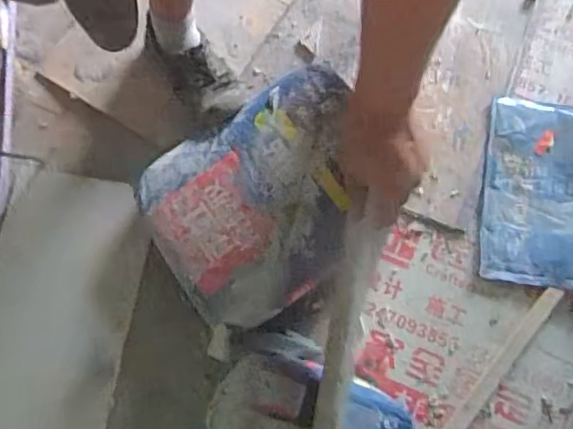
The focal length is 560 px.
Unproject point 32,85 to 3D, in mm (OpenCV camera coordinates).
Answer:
(-460, -236, 1037)

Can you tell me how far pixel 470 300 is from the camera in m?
0.93

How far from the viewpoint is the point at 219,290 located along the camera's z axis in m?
0.87

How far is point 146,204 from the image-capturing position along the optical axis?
0.91 meters

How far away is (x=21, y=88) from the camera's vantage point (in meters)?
1.03

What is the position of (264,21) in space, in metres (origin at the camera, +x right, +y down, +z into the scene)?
(-0.042, -0.366, 1.055)

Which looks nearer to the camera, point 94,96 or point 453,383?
point 453,383

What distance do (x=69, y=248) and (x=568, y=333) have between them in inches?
33.30

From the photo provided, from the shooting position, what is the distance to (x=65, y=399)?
3.060 feet

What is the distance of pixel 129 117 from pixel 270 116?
0.889 ft

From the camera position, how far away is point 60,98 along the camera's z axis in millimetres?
1035

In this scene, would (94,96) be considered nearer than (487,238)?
No

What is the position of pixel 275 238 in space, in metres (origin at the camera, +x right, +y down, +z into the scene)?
(-0.017, 0.038, 0.885)

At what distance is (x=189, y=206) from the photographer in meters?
0.90

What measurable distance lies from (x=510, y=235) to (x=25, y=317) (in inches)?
32.47

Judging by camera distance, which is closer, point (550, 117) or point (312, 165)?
point (312, 165)

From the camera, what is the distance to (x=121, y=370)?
0.93m

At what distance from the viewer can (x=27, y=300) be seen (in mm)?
967

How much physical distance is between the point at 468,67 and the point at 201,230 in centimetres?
57.5

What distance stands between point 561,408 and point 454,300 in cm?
22.7

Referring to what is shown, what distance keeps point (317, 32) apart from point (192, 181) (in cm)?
38.3
